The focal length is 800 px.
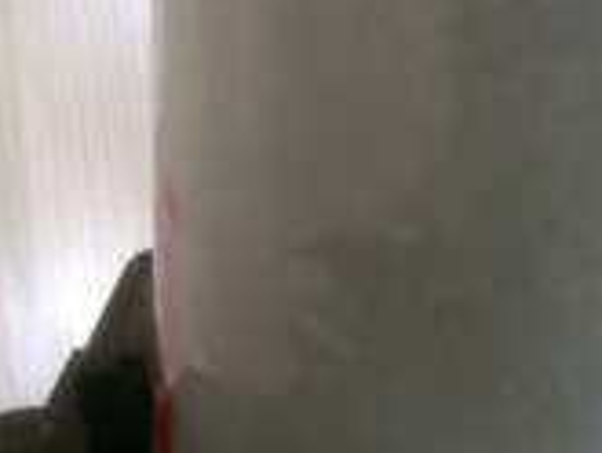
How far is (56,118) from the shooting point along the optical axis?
0.839 ft

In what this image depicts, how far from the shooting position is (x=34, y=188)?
0.24 meters

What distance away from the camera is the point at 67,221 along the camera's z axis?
248 millimetres

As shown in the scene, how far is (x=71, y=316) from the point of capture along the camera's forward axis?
0.778 feet

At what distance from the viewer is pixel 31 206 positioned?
23.2 centimetres

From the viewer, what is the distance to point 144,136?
0.31 meters

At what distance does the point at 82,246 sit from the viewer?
25.1 cm

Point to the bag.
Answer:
(523,264)
